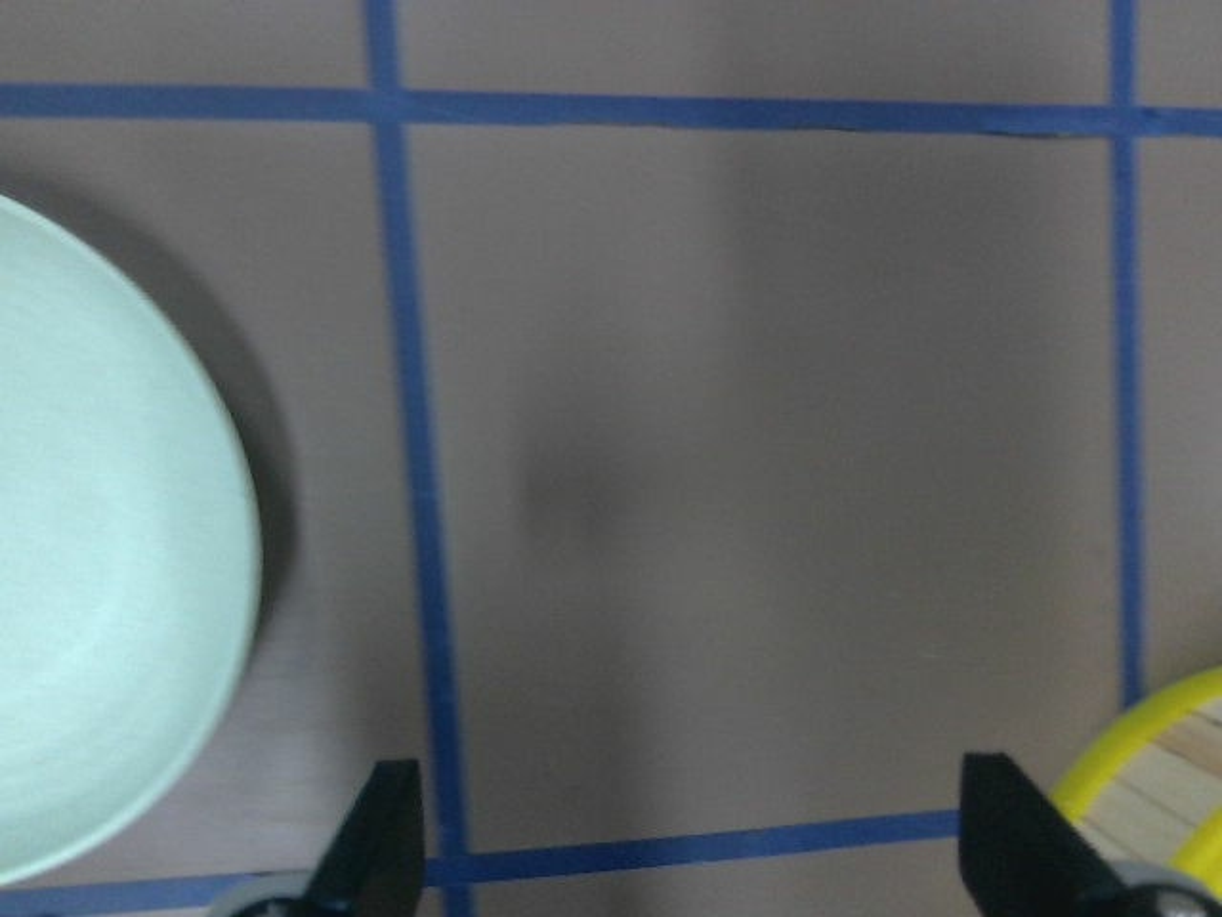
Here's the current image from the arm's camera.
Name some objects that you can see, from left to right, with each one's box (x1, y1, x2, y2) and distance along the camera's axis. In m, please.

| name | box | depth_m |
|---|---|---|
| white plate | [0, 197, 260, 883] | 0.269 |
| yellow rimmed round object | [1052, 669, 1222, 896] | 0.294 |

